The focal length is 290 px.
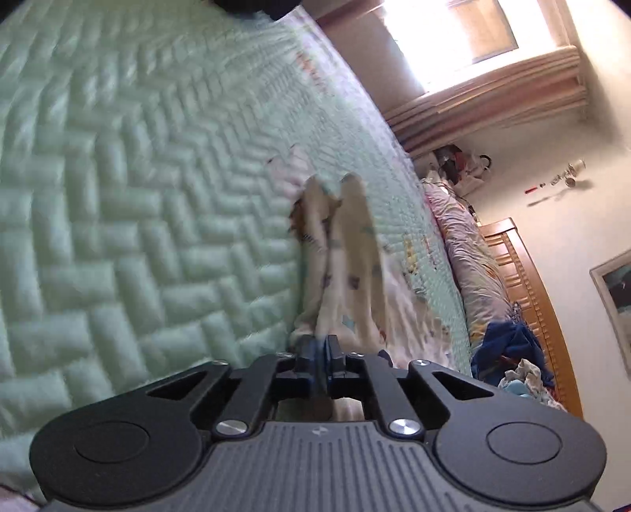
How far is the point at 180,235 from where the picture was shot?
0.112m

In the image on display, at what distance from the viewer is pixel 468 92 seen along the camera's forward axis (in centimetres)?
182.2

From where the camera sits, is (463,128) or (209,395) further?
(463,128)

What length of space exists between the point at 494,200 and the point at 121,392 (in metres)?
2.626

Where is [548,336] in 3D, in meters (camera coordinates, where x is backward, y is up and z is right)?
(-1.234, -0.358, 1.267)

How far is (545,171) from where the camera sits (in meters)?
1.858

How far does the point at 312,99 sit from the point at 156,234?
35.3 centimetres

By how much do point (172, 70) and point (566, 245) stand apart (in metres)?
2.281

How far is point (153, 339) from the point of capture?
8.7cm

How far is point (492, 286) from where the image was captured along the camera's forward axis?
3.761 feet

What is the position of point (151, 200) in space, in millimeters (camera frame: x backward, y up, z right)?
(-105, 29, -69)

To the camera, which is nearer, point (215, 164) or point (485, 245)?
point (215, 164)

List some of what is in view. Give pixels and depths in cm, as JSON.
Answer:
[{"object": "wooden headboard", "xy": [529, 299], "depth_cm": 142.8}, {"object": "green bedspread", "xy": [118, 196], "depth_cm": 9.1}]

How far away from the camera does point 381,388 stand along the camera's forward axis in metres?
0.077

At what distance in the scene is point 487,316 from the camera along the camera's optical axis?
3.367 ft

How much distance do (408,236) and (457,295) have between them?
661 millimetres

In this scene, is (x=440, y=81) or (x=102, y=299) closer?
(x=102, y=299)

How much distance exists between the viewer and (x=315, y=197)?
0.216 meters
